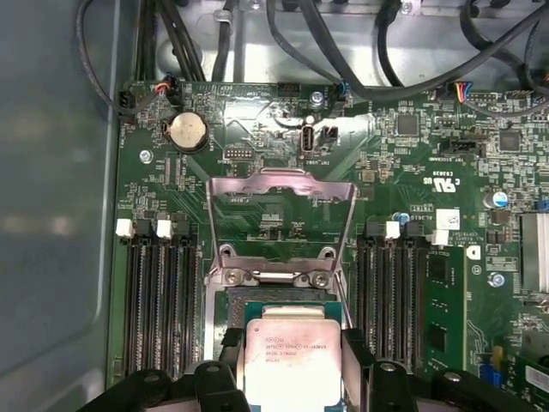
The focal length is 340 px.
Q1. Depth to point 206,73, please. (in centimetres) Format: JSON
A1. {"value_cm": 20.9}

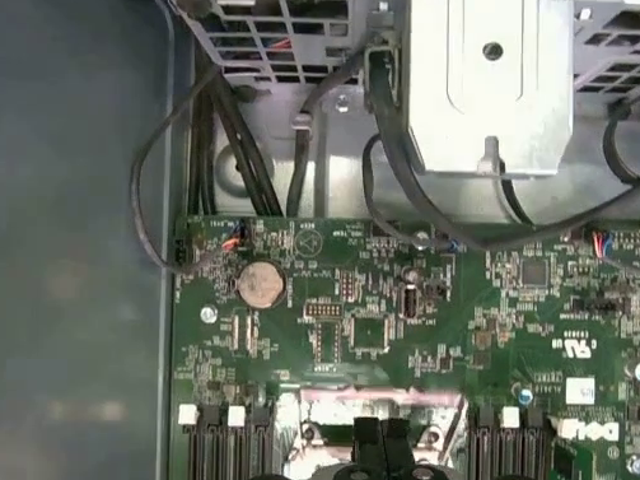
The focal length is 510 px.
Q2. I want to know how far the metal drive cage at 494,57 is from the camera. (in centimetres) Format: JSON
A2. {"value_cm": 14.5}

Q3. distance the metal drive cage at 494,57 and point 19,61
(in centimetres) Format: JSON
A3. {"value_cm": 12.2}

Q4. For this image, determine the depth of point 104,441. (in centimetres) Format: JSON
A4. {"value_cm": 17.4}

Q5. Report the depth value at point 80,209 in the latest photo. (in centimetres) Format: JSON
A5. {"value_cm": 15.1}

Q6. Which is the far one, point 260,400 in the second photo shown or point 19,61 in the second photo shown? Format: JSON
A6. {"value": "point 260,400 in the second photo shown"}

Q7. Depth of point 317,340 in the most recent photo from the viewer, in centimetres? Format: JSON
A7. {"value_cm": 22.7}

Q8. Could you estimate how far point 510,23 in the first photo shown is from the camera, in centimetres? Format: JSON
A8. {"value_cm": 21.1}

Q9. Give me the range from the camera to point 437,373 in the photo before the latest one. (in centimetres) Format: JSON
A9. {"value_cm": 10.6}

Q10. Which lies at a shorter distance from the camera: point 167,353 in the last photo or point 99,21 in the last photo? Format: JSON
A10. {"value": "point 99,21 in the last photo"}

